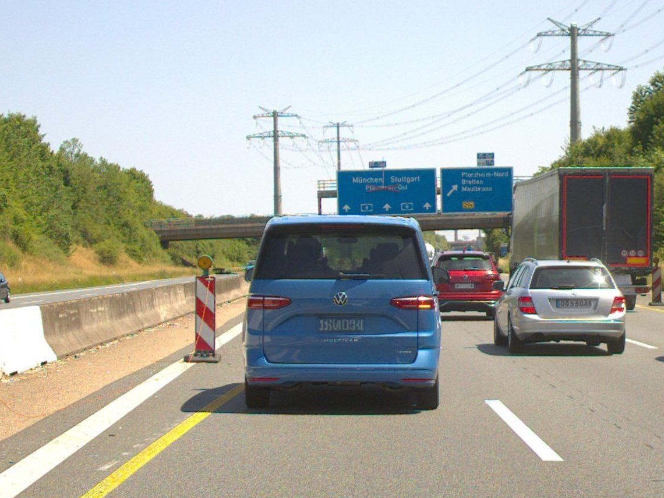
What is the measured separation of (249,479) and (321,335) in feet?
17.0

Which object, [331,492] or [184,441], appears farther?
[184,441]

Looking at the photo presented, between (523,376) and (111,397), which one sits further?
(523,376)

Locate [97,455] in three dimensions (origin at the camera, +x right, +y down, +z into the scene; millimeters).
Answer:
(-1760, 1537, 15020)

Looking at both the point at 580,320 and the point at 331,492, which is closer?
the point at 331,492

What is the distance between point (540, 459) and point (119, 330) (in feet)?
66.7

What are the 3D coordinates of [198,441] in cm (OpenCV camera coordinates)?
(-107, 153, 1594)

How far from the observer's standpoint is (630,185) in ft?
175

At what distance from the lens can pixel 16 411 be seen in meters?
18.8

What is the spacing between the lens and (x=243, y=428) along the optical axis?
56.2 ft

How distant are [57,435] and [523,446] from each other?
12.4 ft

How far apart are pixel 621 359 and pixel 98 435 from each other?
518 inches

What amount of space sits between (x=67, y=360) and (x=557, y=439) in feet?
41.8

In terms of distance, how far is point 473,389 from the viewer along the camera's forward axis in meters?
21.9

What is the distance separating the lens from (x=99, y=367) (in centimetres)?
2631

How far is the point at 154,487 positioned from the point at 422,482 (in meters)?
1.76

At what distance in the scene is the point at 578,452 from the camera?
49.4 ft

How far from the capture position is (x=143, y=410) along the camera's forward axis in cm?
1895

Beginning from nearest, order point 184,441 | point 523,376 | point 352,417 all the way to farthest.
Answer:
point 184,441, point 352,417, point 523,376

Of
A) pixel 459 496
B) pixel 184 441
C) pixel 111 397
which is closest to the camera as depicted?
pixel 459 496

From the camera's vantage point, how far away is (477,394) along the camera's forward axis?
21239 millimetres

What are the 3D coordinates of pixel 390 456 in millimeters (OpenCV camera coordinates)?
(439, 1540, 14880)

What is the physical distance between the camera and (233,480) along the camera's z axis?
13.1m
